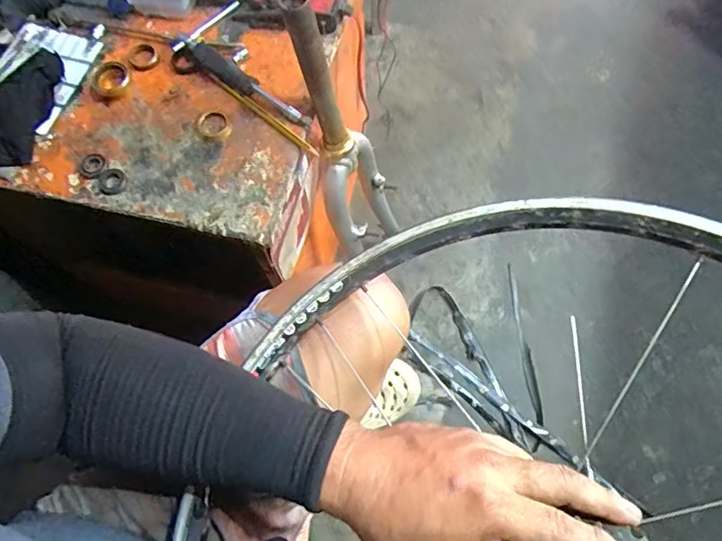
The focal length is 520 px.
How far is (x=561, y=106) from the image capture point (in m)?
1.166

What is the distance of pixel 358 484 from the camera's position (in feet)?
1.064

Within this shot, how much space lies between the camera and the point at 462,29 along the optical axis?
1.245m

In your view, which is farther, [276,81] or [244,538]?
[276,81]

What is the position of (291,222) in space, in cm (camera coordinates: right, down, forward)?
(-8.5, -5.9, 63.8)

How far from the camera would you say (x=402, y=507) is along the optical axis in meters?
0.312

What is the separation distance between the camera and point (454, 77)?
1.186 metres

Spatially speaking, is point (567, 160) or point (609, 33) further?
point (609, 33)

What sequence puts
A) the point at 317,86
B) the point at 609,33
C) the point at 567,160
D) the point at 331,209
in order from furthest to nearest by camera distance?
the point at 609,33, the point at 567,160, the point at 331,209, the point at 317,86

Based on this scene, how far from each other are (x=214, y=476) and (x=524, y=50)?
1.183 meters

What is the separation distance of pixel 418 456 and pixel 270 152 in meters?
0.376

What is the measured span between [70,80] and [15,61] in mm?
58

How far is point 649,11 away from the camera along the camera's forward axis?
123.9 cm

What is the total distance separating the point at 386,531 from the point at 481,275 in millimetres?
767

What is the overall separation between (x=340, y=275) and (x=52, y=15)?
0.523m

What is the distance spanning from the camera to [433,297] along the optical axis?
1.003 metres

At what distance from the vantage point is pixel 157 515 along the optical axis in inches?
17.00

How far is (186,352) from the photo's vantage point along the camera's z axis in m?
0.383

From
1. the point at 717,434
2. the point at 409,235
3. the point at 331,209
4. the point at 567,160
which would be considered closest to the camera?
the point at 409,235

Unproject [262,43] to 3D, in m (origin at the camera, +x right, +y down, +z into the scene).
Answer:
(-0.119, -0.274, 0.630)

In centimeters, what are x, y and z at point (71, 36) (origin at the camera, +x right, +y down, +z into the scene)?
(-35.1, -28.4, 63.2)

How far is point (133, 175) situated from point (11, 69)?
19.3 cm

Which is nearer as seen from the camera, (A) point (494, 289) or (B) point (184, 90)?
(B) point (184, 90)
